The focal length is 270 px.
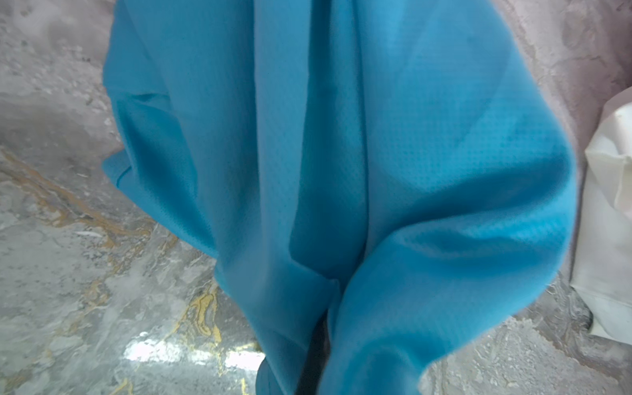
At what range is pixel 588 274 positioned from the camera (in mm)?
226

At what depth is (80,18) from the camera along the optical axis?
12.8 centimetres

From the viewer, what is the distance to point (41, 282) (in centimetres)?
13.8

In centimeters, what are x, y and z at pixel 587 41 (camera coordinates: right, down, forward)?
(24.4, -13.0, 21.4)

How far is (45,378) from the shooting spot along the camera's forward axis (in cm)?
14.4

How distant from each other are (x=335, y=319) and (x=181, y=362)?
11.5 centimetres

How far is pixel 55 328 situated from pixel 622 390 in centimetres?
50.6

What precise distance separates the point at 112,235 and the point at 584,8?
38.4 cm

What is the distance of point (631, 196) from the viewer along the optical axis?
19.2 centimetres

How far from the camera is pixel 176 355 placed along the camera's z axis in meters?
0.158

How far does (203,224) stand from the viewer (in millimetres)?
135

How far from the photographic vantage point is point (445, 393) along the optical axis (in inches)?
8.45

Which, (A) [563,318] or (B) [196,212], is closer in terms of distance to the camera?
(B) [196,212]

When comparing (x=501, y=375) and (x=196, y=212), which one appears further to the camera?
(x=501, y=375)

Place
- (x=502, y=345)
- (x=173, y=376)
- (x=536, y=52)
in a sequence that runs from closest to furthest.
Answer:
(x=173, y=376) → (x=536, y=52) → (x=502, y=345)

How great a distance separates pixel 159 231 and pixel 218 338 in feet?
0.216

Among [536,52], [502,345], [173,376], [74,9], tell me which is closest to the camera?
[74,9]

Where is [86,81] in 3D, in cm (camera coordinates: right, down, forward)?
(-10.7, -5.1, 13.1)

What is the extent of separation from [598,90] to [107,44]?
374 mm

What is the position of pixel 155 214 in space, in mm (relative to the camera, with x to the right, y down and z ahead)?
(-75, 7, 135)

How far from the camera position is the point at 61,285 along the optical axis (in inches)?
5.53

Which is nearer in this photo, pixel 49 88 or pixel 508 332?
pixel 49 88

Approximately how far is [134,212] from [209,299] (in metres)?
0.058
